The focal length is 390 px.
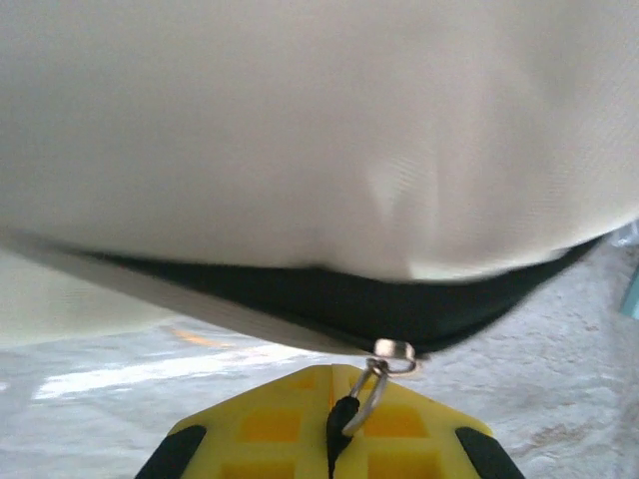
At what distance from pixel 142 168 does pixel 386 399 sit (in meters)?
0.10

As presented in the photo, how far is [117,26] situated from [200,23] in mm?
23

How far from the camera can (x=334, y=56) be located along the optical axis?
0.438 ft

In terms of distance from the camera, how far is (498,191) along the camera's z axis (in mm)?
154

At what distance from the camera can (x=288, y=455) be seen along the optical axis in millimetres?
57

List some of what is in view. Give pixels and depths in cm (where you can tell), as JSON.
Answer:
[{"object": "dark band", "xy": [329, 299]}, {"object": "bag", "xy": [319, 150], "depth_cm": 13.3}]

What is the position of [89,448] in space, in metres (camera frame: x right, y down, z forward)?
(-0.079, 0.070, 0.130)

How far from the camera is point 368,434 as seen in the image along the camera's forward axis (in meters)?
0.07

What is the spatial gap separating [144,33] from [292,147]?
54 millimetres

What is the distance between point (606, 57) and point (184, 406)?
221 mm

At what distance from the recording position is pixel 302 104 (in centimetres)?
13.1

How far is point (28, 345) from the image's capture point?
11.7 cm

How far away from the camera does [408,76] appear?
0.14 meters

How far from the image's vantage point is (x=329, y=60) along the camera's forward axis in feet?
0.44

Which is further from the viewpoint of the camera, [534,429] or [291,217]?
[534,429]

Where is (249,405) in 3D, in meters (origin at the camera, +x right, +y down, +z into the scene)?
(-0.014, 0.030, 0.071)

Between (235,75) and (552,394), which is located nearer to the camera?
(235,75)

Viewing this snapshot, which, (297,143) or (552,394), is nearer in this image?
(297,143)
